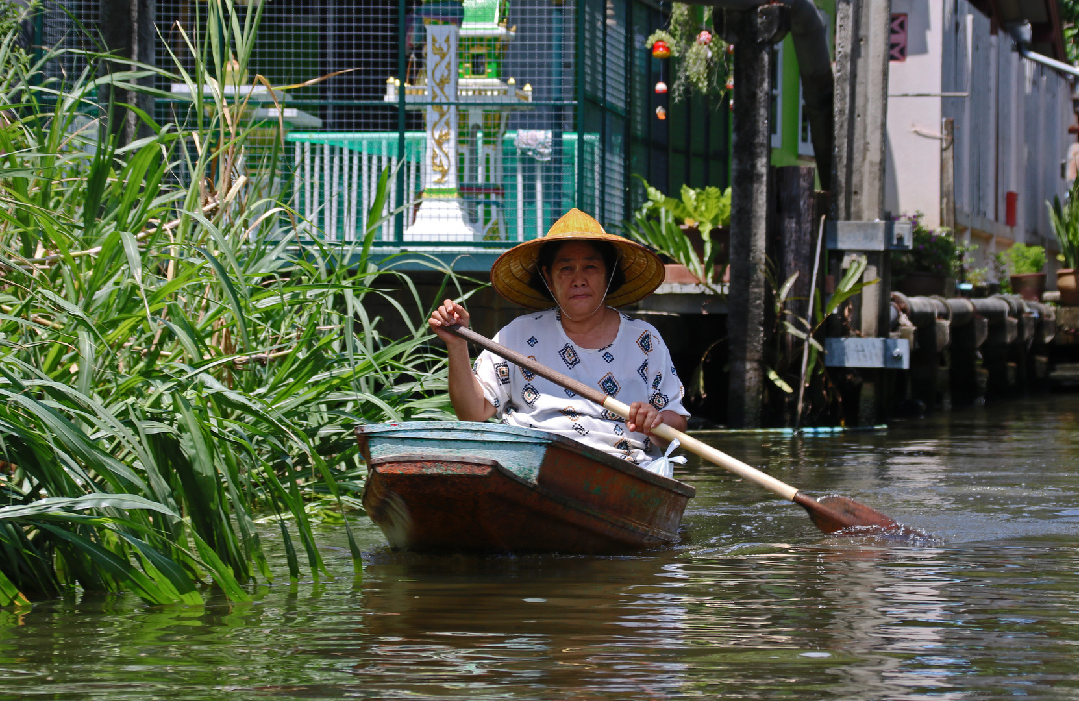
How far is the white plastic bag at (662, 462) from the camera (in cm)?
971.1
